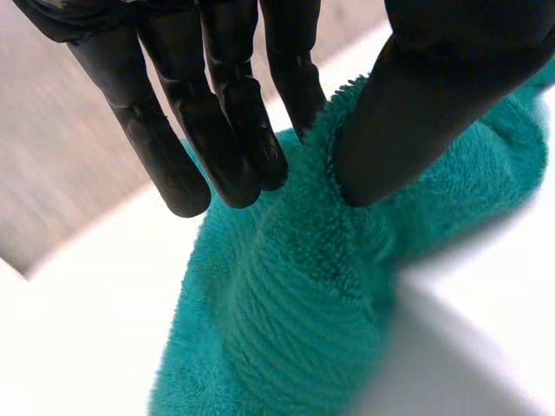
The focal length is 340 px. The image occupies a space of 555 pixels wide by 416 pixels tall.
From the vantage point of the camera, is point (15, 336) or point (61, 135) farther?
point (61, 135)

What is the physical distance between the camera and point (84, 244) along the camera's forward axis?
540 mm

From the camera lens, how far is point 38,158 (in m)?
0.572

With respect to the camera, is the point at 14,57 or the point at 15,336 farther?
the point at 14,57

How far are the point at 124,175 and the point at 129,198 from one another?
4.5 centimetres

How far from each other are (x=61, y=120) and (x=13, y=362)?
39.4 centimetres

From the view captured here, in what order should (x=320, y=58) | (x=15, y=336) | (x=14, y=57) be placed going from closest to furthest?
(x=15, y=336) < (x=14, y=57) < (x=320, y=58)

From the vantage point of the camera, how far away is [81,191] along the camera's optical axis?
611mm

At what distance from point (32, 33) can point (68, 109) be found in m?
0.117

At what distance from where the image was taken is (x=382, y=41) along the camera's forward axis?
637mm

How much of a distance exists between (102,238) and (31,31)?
338 mm

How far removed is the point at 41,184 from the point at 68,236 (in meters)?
0.104

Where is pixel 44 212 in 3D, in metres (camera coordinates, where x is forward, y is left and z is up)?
(0.600, 0.416, -0.003)

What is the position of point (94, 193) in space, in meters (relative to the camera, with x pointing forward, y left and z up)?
(0.619, 0.337, 0.032)

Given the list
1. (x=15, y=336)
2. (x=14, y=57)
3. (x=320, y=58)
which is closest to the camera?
(x=15, y=336)

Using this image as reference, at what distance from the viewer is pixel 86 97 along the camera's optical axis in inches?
22.42

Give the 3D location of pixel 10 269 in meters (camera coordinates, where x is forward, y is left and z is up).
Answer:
(0.585, 0.464, -0.103)

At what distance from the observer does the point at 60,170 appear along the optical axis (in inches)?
23.19

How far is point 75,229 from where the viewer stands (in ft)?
2.054

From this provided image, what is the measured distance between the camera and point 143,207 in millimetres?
555

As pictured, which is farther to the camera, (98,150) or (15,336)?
(98,150)

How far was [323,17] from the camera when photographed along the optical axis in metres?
0.668

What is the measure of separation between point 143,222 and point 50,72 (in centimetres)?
29.7
